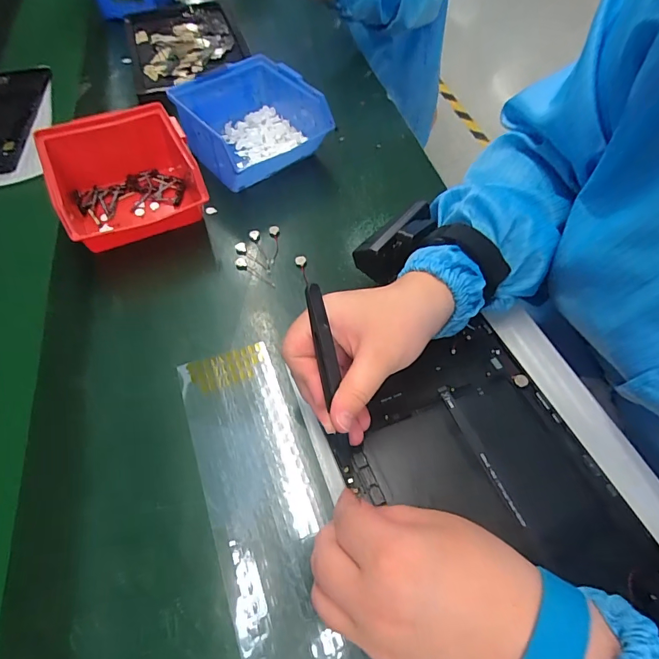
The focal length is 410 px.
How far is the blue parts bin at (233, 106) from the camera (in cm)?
44.3
